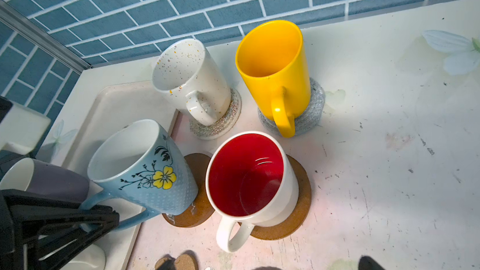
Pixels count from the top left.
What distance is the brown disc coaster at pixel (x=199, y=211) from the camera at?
28.4 cm.
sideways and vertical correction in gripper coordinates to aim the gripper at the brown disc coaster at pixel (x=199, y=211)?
Left 9.2 cm; down 10.7 cm.
